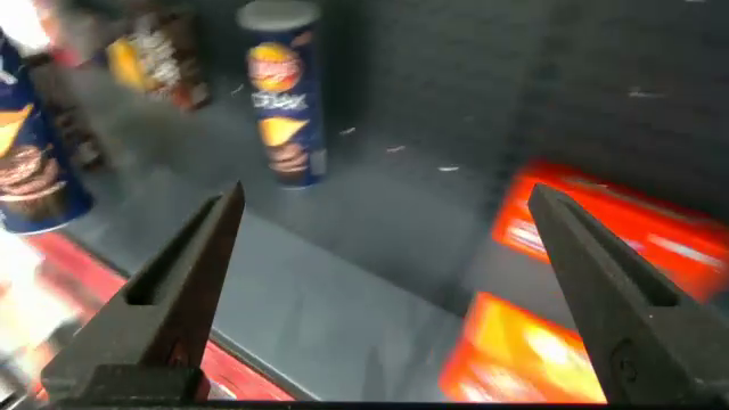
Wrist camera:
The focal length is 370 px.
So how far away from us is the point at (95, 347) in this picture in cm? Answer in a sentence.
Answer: Measured from the camera, the point at (95, 347) is 6.5 cm away.
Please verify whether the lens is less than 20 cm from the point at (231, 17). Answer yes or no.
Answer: No
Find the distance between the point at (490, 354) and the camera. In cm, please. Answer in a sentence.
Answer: In this image, the depth of the point at (490, 354) is roughly 23.5 cm.
